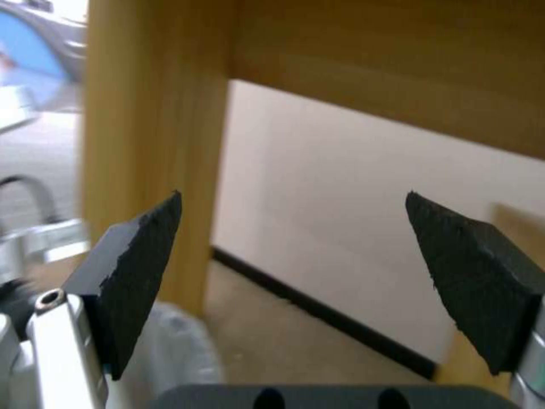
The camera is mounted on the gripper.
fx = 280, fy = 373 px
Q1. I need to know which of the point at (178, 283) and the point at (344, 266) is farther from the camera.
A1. the point at (344, 266)

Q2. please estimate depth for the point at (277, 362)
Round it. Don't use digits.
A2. seventy-six centimetres

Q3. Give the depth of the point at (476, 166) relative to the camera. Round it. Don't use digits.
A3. sixty-seven centimetres

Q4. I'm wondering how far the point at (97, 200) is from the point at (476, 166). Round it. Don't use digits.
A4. eighty-two centimetres

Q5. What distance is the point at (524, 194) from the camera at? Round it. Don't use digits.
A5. sixty-five centimetres

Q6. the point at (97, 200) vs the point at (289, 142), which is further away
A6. the point at (289, 142)

